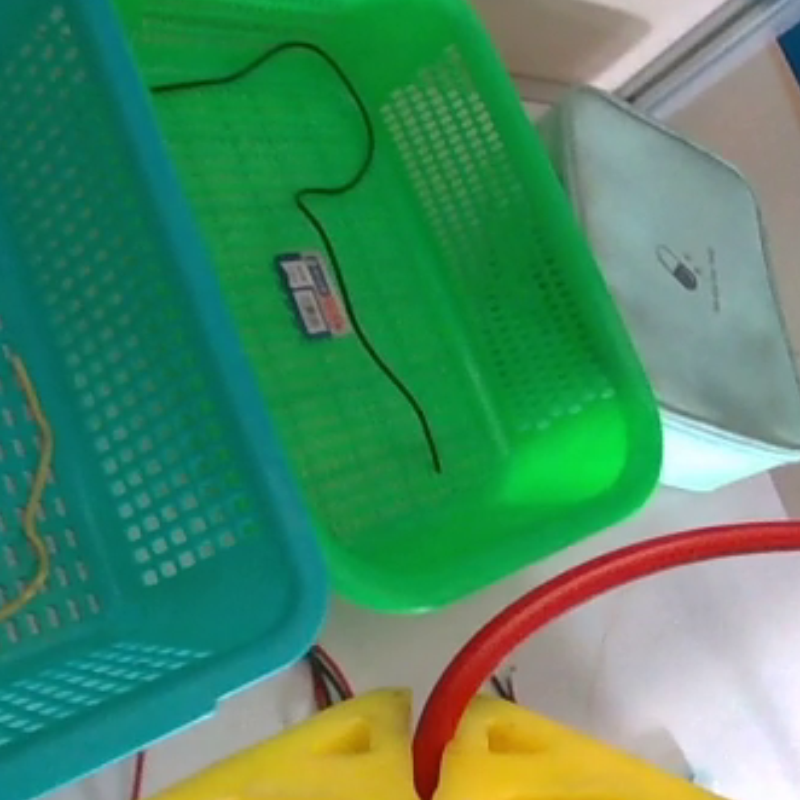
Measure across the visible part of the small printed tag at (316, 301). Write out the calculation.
True size ≈ 5.3 cm
Edges: (298, 253), (330, 337)
Size in pixels = √((330 − 298)² + (337 − 253)²) = 90 px
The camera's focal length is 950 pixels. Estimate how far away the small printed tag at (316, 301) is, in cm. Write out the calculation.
Distance = focal length × true size ÷ size in pixels = 950 × 5.3 ÷ 90 = 55.9 cm
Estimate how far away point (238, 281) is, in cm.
52.5
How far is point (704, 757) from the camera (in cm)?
61.3
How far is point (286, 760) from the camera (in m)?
0.077
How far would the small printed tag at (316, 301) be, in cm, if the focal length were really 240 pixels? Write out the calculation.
Distance = focal length × true size ÷ size in pixels = 240 × 5.3 ÷ 90 = 14.1 cm
